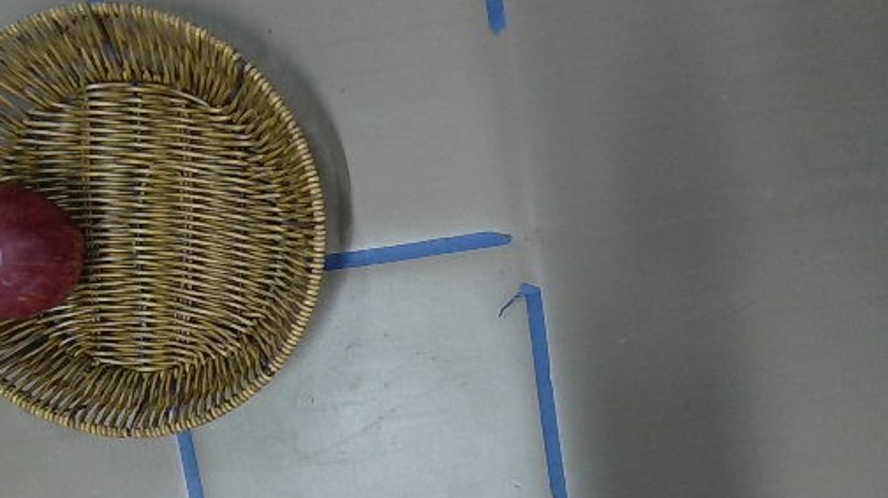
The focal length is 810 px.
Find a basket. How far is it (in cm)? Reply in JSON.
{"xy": [170, 243], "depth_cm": 49.8}
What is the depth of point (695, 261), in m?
0.494
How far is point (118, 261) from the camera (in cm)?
50.1
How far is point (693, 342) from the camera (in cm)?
50.0
